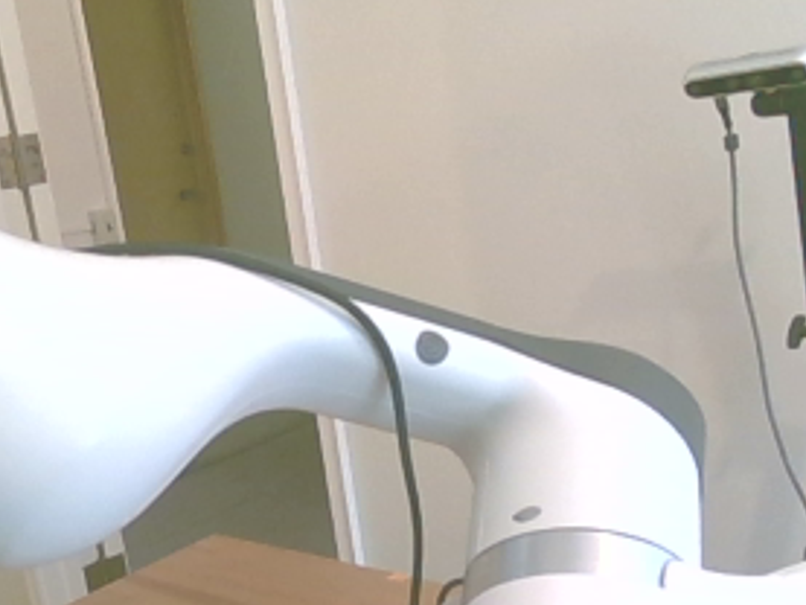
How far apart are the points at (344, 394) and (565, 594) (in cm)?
12.1
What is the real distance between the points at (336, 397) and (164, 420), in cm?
10.9
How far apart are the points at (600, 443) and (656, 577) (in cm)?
6.0
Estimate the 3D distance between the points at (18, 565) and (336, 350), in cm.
14.2
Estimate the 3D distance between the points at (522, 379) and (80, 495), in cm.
19.3
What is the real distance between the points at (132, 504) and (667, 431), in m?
0.217
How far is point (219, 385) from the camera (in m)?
0.398
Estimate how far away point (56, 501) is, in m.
0.354
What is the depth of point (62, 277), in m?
0.367
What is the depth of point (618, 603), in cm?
41.0
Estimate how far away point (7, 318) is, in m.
0.346
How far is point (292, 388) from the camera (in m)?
0.458
